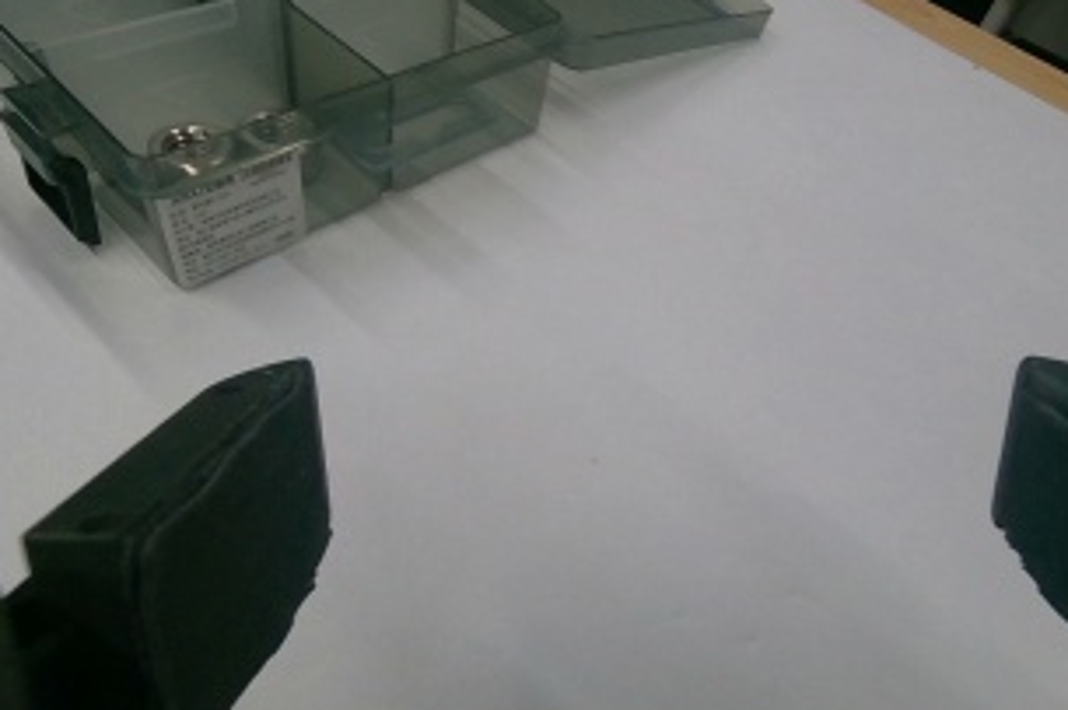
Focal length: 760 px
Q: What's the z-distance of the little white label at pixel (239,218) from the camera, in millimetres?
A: 182 mm
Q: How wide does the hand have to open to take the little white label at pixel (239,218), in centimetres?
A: 3.4 cm
